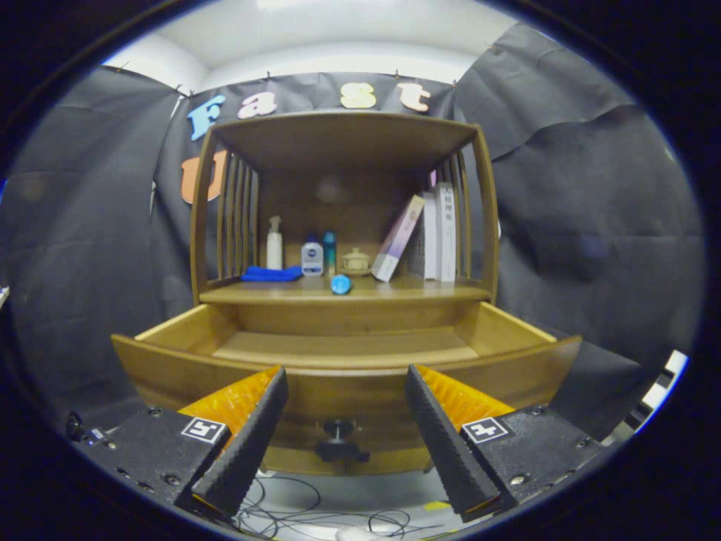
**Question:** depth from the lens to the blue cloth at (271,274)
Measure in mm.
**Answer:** It's 621 millimeters away.

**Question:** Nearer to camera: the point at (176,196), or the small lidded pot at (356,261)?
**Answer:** The small lidded pot at (356,261), I think.

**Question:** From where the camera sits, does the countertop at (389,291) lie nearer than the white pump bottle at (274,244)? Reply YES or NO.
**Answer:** YES

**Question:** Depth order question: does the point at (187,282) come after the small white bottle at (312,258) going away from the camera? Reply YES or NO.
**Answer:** YES

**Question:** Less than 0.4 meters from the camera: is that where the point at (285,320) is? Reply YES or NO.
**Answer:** NO

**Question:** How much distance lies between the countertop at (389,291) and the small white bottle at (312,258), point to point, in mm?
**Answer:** Somewhere around 308 millimeters.

